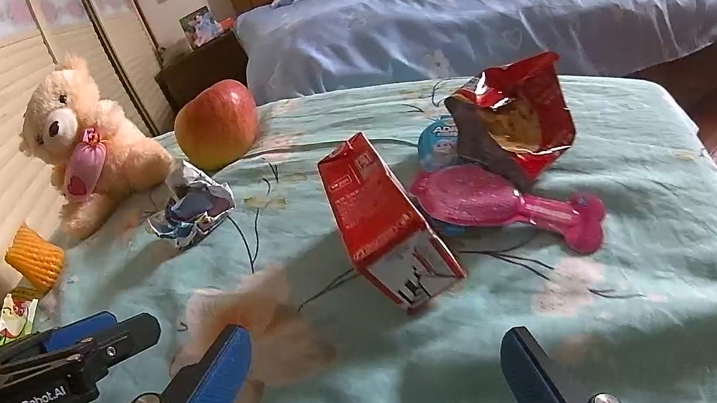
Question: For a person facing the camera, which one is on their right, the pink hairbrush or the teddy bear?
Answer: The teddy bear.

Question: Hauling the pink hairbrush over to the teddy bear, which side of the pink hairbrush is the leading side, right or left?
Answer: Left.

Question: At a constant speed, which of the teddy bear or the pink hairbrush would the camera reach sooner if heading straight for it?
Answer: The pink hairbrush.

